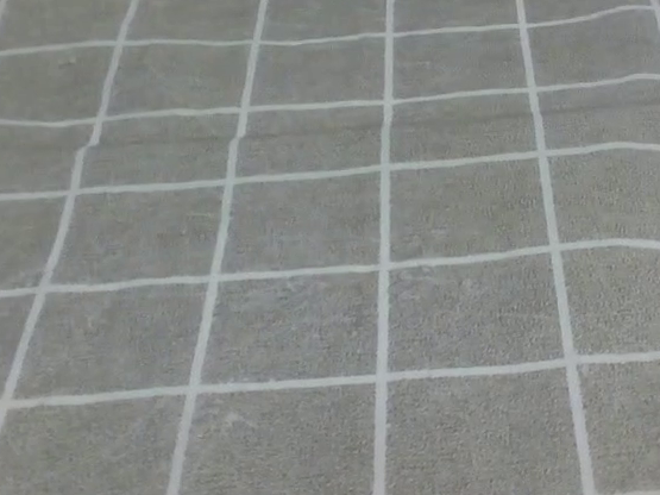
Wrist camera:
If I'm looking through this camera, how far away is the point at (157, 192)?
33.7 cm

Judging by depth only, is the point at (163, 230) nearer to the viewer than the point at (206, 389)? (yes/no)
no

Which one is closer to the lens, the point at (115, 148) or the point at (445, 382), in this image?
the point at (445, 382)

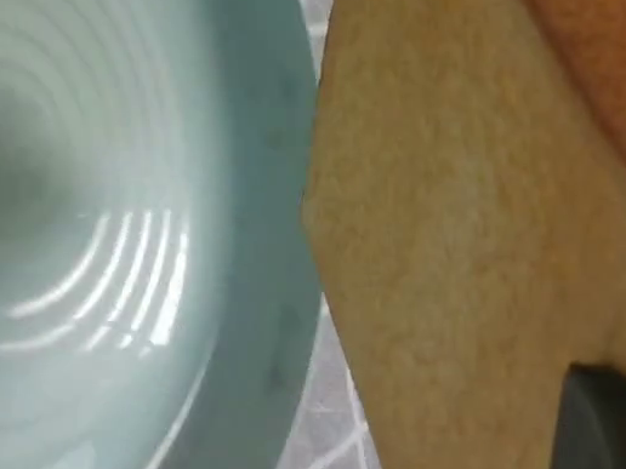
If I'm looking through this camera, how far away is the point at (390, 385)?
17.4 cm

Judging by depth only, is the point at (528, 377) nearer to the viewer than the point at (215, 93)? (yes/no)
yes

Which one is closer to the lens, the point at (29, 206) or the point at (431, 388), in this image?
the point at (431, 388)

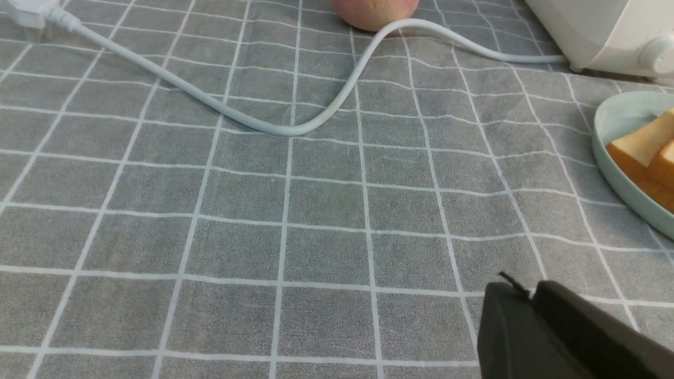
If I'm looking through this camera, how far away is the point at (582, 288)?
25.5 cm

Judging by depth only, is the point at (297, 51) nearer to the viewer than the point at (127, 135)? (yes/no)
no

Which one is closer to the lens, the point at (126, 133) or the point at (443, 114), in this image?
the point at (126, 133)

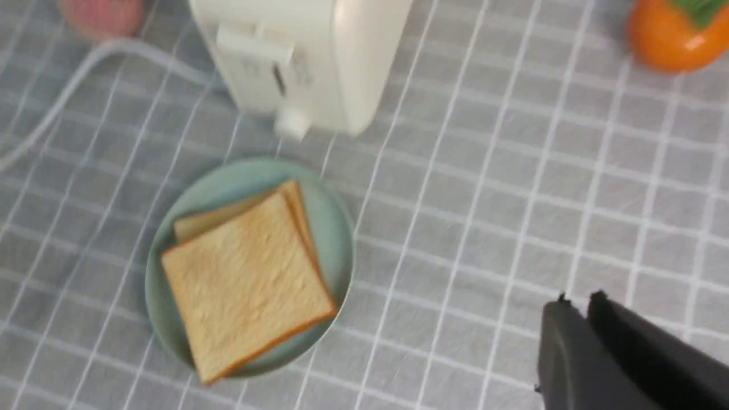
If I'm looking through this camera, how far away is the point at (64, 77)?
56.0 cm

